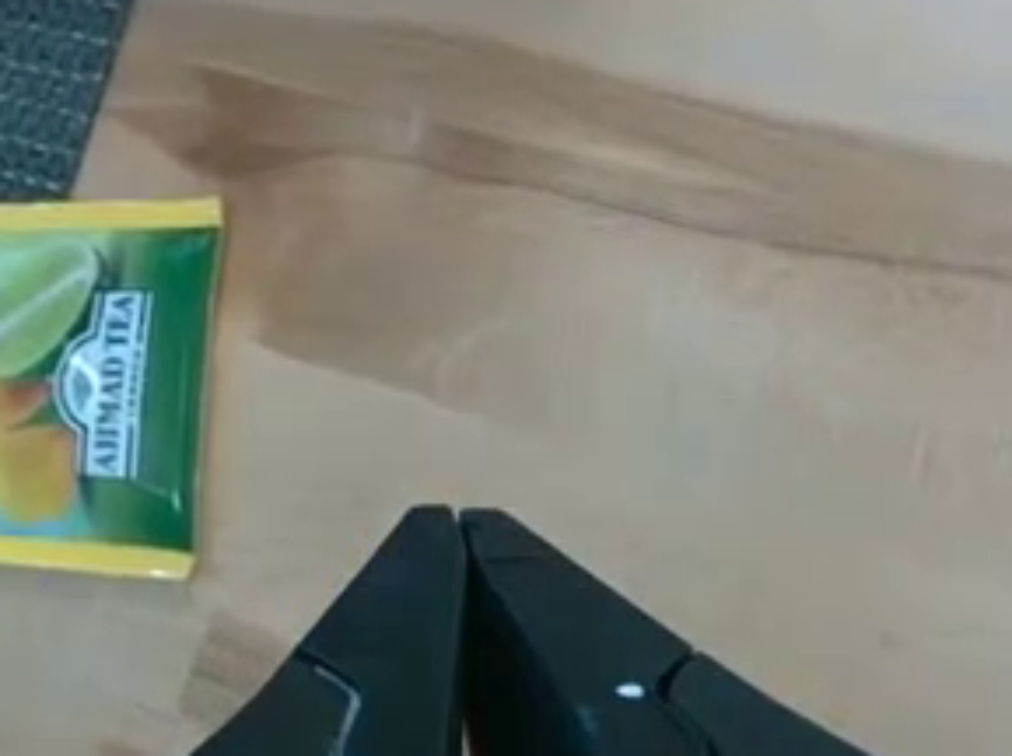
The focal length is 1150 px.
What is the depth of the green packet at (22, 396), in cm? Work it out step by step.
Real size ≈ 6.5 cm
Opposite edges: (9, 561), (38, 209)
Apparent size = √((38 - 9)² + (561 - 209)²) = 353 px
Depth = focal length · real size / apparent size = 1150 · 6.5 / 353 = 21.2 cm
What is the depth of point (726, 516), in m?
0.163
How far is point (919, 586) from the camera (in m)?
0.153
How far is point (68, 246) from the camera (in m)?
0.208
